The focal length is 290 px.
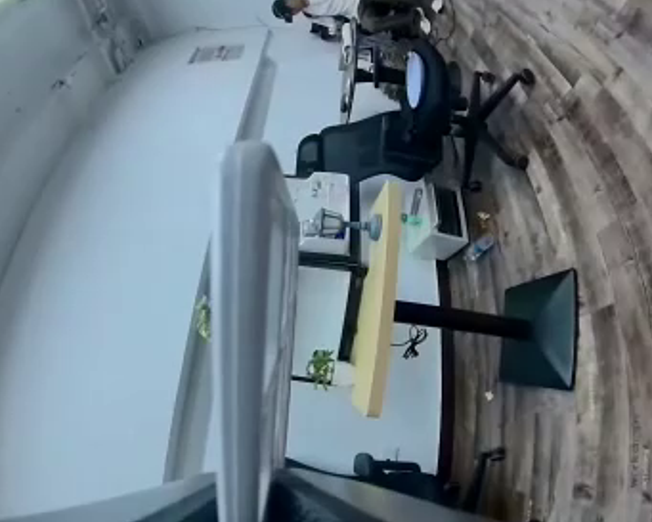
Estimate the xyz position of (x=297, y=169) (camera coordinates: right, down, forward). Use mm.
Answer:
(-155, -539, 1697)

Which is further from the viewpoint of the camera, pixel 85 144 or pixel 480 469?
pixel 85 144

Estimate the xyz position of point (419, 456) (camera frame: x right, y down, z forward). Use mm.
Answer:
(516, 946, 1259)

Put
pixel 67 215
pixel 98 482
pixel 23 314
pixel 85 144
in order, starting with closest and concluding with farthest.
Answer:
pixel 98 482, pixel 23 314, pixel 67 215, pixel 85 144

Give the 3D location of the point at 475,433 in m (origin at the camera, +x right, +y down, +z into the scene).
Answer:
(0.727, 0.750, 1.163)

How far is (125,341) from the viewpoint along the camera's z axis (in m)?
1.242

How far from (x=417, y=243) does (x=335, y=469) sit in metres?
1.248

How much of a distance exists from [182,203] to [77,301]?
894mm

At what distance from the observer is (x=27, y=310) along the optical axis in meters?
1.226

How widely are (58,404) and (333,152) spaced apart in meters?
2.113

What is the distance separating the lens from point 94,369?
1143 mm

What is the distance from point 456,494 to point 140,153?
288.8cm

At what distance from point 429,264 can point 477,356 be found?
60.4 cm

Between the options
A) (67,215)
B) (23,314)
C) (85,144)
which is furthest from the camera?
(85,144)

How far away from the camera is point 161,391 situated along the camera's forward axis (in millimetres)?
1153

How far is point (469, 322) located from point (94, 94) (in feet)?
11.380

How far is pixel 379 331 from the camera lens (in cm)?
64.9

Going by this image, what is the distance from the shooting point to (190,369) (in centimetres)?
131.0

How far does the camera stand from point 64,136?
72.95 inches

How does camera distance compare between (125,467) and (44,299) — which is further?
(44,299)

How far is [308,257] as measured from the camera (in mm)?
873

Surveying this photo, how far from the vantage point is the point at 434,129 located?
4.084ft

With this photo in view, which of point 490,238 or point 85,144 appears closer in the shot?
point 490,238
